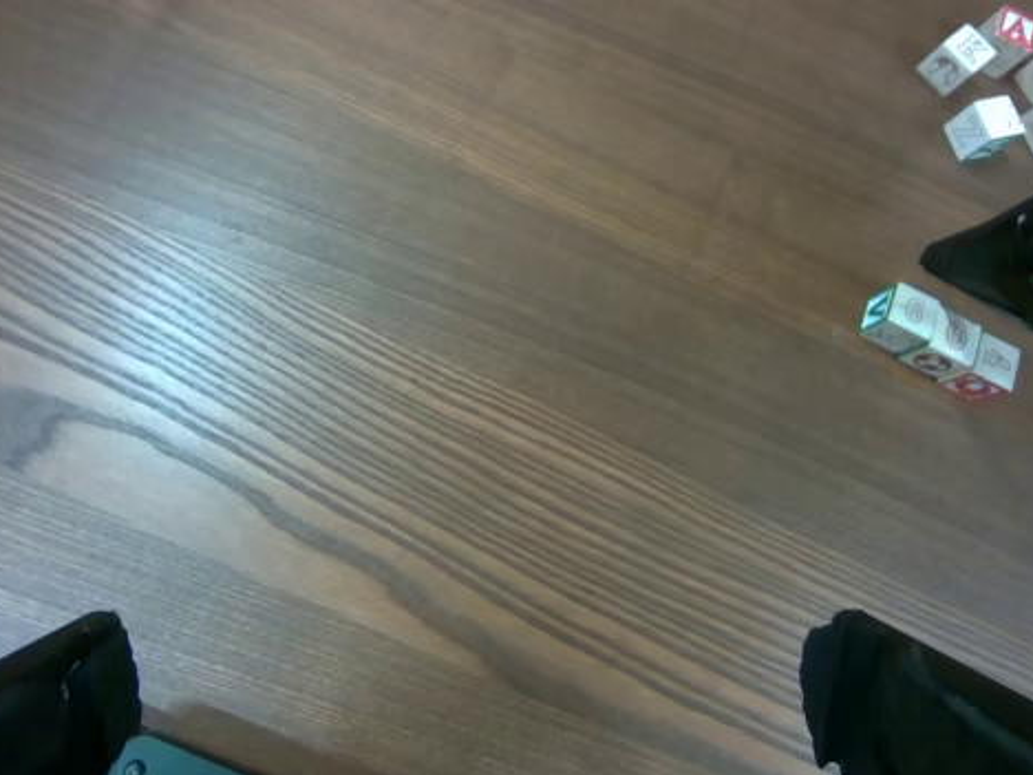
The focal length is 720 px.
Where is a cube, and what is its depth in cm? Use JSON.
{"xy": [987, 124], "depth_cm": 48.7}
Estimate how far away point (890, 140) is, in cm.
50.8
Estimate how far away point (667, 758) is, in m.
0.38
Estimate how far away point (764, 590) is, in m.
0.41
